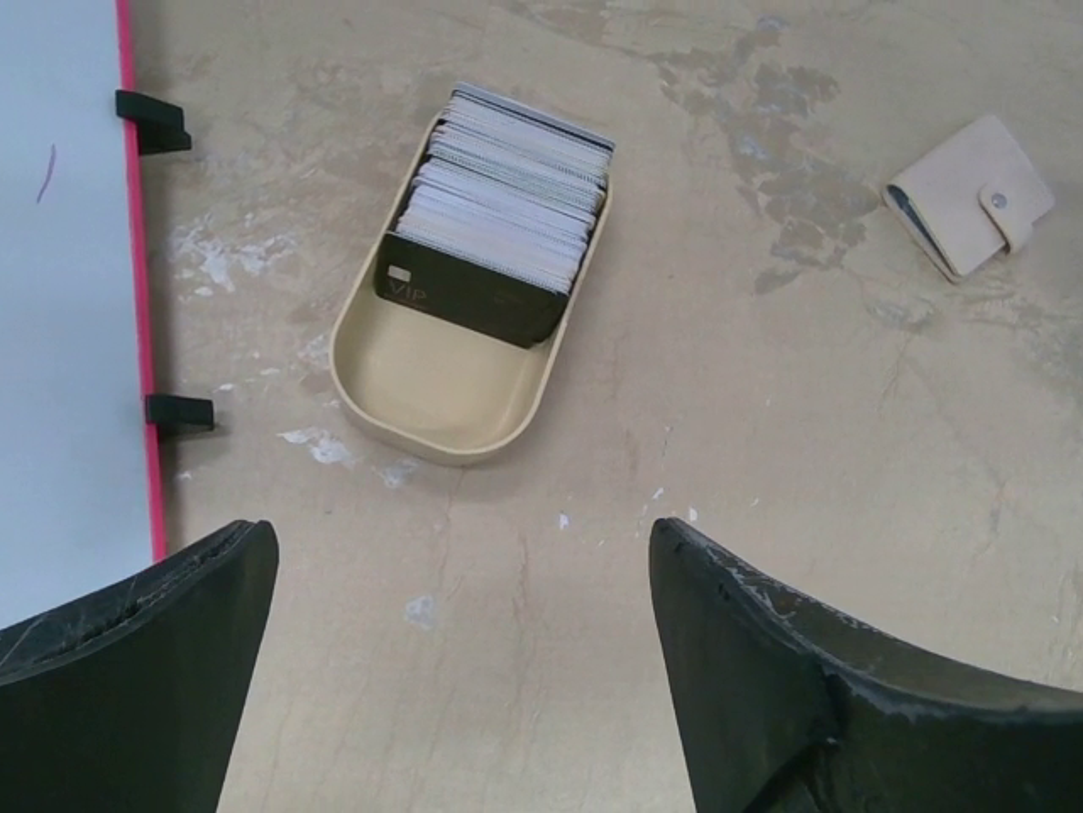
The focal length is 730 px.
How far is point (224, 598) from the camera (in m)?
0.117
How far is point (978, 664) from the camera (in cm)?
39.3
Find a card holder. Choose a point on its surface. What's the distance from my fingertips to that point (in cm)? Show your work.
Where the fingertips would meet: pixel (460, 537), depth ~ 14.8 cm
Card holder: pixel (968, 199), depth ~ 45.7 cm
Forward = object depth - fingertip depth = 45.7 - 14.8 = 30.9 cm
Right of the fingertips ~ 30.6 cm
Down from the fingertips ~ -16.1 cm
Total distance = sqrt(forward**2 + right**2 + down**2) = sqrt(30.9**2 + 30.6**2 + (-16.1)**2) = 46.4 cm
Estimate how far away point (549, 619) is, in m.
0.361
